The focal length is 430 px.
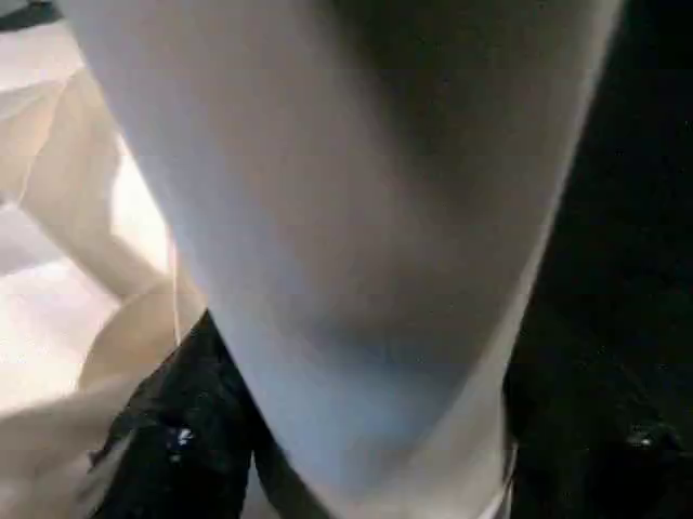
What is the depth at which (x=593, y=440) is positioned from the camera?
63mm

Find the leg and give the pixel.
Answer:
[357,271]
